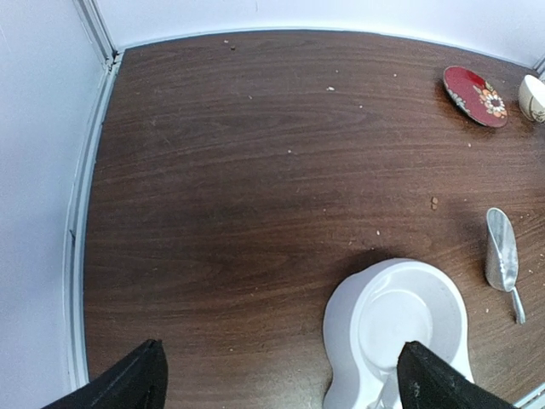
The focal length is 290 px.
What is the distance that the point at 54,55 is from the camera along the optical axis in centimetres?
28.9

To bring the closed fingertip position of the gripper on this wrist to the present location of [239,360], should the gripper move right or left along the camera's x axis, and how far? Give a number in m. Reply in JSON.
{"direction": "left", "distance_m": 0.043}

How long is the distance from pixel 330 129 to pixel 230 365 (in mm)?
324

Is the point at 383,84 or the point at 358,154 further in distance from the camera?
the point at 383,84

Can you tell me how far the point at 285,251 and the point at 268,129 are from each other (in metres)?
0.171

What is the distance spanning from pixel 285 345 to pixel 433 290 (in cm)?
17.1

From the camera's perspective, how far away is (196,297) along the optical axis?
0.965ft

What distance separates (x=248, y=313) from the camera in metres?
0.292

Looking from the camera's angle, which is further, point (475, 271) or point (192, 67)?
point (192, 67)

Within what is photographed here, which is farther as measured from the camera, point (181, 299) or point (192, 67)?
point (192, 67)

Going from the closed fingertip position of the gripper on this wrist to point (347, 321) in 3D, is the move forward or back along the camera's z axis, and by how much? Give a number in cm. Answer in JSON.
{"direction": "forward", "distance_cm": 15.9}

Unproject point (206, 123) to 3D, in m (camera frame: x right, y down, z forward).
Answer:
(-0.103, -0.124, 0.378)

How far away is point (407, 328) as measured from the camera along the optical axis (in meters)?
0.283

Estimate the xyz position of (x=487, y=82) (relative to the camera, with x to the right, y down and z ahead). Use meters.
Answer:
(0.466, -0.293, 0.481)

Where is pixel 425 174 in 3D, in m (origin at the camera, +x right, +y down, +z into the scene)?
(0.207, -0.055, 0.371)

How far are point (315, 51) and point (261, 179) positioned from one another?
11.02 inches

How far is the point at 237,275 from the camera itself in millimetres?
306

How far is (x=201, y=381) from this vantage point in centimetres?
26.1

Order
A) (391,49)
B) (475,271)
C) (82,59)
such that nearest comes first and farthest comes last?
(475,271) → (82,59) → (391,49)

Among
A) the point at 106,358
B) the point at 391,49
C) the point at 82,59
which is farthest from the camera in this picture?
the point at 391,49

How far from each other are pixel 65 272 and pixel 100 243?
73 mm

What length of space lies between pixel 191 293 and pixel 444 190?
1.185 ft

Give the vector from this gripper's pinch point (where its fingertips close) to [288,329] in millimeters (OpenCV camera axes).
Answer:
(8, 71, 195)

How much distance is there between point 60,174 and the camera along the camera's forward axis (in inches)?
12.14

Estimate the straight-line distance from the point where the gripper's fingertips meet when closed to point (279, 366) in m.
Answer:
0.210

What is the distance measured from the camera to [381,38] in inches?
19.34

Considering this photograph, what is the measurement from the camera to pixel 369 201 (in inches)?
13.74
